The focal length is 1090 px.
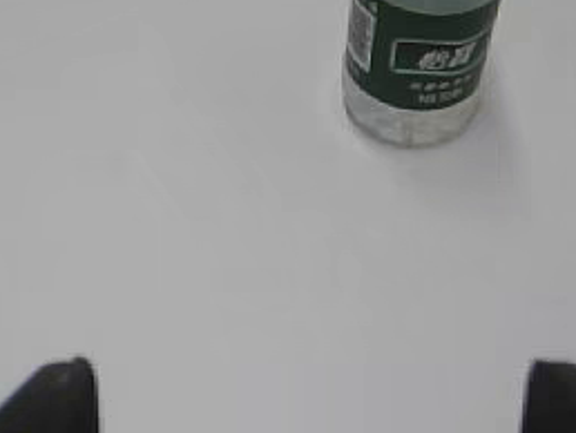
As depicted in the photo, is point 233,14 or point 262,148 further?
point 233,14

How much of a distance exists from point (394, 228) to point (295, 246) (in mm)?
39

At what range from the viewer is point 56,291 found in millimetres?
406

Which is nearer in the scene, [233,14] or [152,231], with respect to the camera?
[152,231]

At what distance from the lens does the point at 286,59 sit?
0.485m

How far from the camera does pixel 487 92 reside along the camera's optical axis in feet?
1.555

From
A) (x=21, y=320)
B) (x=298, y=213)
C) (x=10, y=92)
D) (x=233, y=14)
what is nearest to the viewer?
(x=21, y=320)

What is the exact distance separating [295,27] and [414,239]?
0.128m

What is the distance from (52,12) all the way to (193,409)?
215 mm

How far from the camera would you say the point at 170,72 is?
47.7 centimetres

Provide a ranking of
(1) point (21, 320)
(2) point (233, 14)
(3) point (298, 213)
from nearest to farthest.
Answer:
(1) point (21, 320), (3) point (298, 213), (2) point (233, 14)

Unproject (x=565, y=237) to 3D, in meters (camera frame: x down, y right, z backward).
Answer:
(0.008, 0.107, -0.426)

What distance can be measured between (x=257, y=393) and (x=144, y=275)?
0.065 m

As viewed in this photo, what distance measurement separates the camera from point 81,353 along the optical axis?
1.279 feet

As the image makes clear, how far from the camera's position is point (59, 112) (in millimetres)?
461

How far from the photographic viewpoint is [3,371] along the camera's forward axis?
38.5 cm

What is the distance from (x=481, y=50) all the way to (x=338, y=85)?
0.249ft

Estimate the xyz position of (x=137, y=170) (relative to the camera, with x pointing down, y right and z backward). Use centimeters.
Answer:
(-1.9, -6.1, -44.2)

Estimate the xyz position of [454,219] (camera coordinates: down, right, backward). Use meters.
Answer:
(0.001, 0.065, -0.430)

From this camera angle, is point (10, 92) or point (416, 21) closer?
point (416, 21)

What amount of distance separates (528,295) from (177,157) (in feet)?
0.489

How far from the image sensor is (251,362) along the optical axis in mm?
389

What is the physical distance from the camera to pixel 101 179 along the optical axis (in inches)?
17.28
